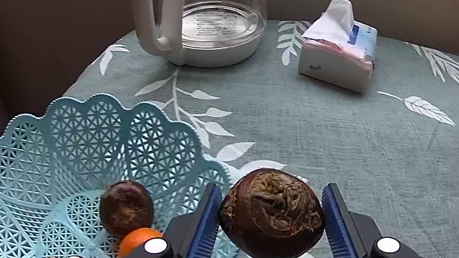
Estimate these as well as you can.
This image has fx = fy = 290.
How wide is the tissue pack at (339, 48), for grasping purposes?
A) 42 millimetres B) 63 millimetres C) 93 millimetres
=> C
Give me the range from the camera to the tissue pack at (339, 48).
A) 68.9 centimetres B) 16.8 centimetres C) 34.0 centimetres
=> C
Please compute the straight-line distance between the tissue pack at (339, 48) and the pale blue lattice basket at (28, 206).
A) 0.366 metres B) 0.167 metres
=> A
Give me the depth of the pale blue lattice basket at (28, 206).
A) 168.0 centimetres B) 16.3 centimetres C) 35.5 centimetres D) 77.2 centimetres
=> B
